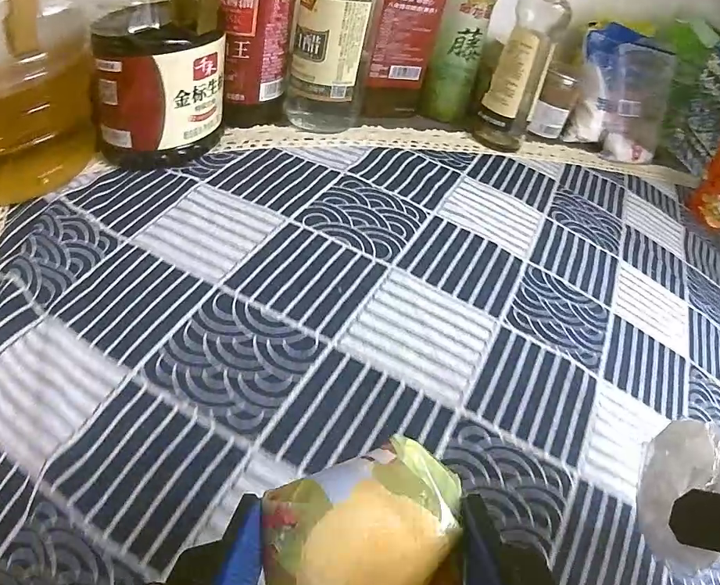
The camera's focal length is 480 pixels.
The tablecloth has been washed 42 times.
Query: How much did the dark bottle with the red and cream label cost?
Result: Can't tell from the photo
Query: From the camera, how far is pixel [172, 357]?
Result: Depth: 23.2cm.
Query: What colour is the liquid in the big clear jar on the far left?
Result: Golden amber
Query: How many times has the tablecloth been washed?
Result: 42 times
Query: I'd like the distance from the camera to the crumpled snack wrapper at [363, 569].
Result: Somewhere near 9.2cm.
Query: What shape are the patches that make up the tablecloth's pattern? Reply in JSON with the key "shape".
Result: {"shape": "square"}
